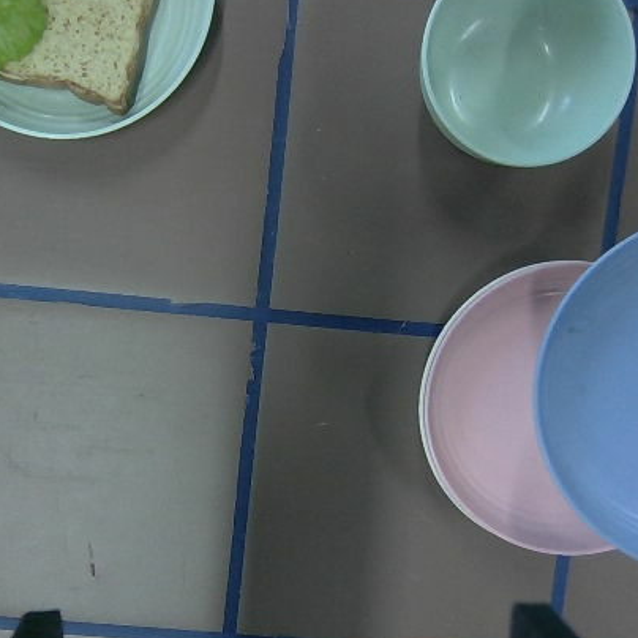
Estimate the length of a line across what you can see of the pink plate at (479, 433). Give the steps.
Real size ~ 18.4 cm
Opposite edges: (499, 278), (519, 544)
Apparent size = sqrt((519 - 499)**2 + (544 - 278)**2) = 267 px
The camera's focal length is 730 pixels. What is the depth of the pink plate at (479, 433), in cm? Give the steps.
Distance = focal length * real size / apparent size = 730 * 18.4 / 267 = 50.3 cm
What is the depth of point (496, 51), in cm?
49.7
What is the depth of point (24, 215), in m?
0.506
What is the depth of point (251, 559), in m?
0.531
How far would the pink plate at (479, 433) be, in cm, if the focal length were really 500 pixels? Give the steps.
Distance = focal length * real size / apparent size = 500 * 18.4 / 267 = 34.5 cm
